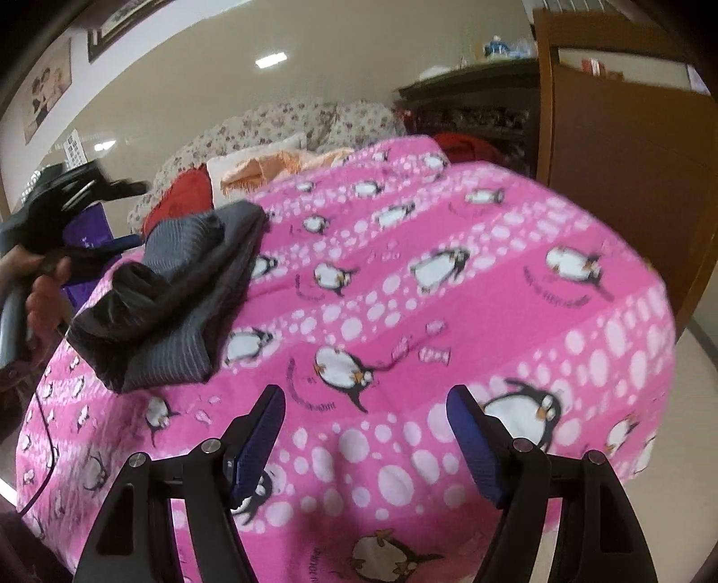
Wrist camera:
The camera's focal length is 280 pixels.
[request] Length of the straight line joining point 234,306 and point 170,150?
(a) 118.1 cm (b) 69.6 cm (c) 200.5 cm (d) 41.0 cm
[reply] (a)
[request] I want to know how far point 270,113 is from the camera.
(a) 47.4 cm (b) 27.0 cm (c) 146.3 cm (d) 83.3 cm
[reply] (d)
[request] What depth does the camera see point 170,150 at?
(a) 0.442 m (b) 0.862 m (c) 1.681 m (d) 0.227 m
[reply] (b)
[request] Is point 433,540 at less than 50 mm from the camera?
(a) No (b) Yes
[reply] (a)
